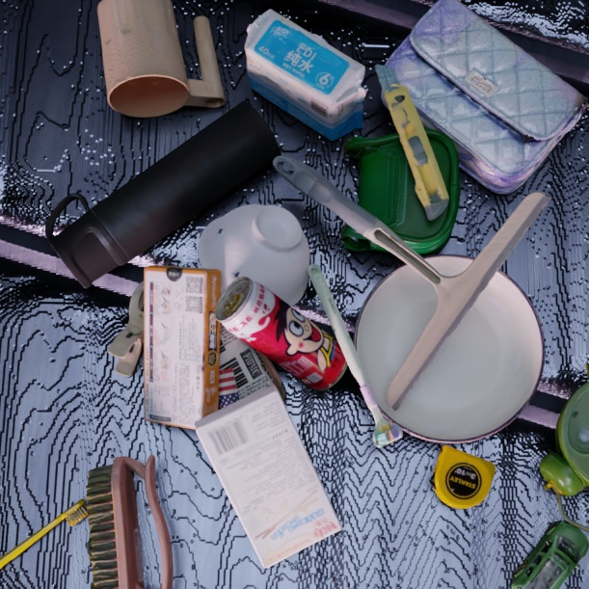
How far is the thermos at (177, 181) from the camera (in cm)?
89.5
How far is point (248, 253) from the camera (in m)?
0.833
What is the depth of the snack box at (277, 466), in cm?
83.8
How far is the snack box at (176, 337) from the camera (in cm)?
84.8
